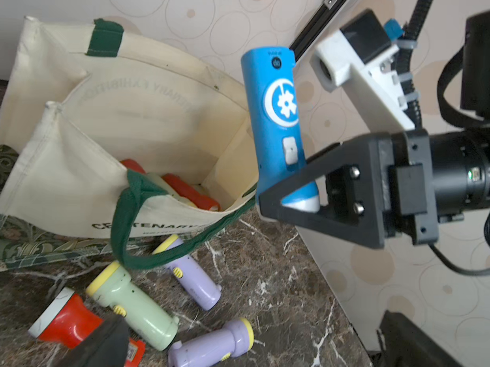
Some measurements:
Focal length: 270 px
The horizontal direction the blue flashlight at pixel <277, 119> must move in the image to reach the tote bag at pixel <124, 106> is left.
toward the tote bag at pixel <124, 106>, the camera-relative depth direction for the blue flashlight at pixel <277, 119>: farther
